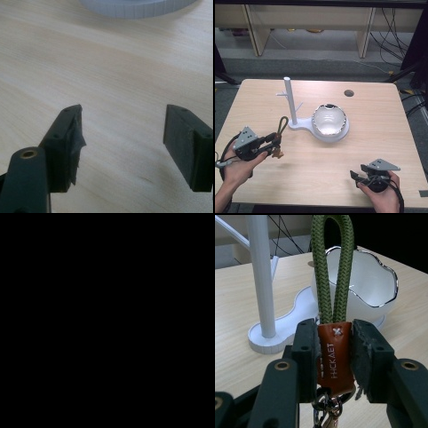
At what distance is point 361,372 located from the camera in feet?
0.269

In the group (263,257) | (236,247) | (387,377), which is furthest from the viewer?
(236,247)

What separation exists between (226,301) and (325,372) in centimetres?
32.4

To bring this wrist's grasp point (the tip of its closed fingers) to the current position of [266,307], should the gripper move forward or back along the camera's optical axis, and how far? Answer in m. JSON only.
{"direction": "forward", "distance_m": 0.126}

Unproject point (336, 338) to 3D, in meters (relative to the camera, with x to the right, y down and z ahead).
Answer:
(0.007, 0.008, 0.091)

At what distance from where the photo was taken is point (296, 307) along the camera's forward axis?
0.342 metres

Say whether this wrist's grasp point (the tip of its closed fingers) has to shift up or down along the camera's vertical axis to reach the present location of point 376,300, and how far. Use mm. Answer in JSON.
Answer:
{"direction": "up", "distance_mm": 44}

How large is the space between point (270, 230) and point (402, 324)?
4.902 ft

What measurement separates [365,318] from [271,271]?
0.141 m

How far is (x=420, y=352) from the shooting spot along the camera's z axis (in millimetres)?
316

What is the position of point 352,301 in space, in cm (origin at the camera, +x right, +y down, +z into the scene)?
(4.1, -2.6, 25.1)

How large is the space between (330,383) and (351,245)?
0.070 m

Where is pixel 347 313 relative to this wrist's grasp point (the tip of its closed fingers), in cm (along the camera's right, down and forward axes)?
(2.8, -1.8, 15.5)

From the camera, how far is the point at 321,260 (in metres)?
0.096

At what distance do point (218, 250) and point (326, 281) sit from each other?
2.407 metres

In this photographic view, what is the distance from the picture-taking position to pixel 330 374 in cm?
9.2

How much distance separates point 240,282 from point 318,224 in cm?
36.2

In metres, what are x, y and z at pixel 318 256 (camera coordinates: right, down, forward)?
(-0.002, -0.033, 0.097)

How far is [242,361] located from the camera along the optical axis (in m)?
0.254

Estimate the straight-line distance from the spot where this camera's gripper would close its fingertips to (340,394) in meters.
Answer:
0.034

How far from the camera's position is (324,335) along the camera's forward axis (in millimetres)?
91

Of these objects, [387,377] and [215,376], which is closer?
[387,377]

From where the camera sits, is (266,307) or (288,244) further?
(288,244)

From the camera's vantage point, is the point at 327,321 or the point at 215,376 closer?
the point at 327,321

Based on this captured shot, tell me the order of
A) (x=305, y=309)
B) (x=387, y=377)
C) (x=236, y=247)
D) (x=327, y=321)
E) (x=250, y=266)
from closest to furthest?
(x=387, y=377)
(x=327, y=321)
(x=305, y=309)
(x=250, y=266)
(x=236, y=247)

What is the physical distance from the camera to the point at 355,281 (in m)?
0.352

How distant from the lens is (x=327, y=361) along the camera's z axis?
0.092 meters
